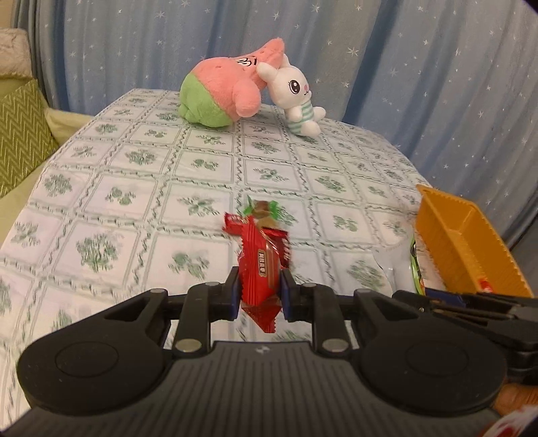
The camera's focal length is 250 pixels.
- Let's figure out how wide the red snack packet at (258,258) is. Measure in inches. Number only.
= 0.9
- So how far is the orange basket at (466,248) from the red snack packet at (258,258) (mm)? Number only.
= 477
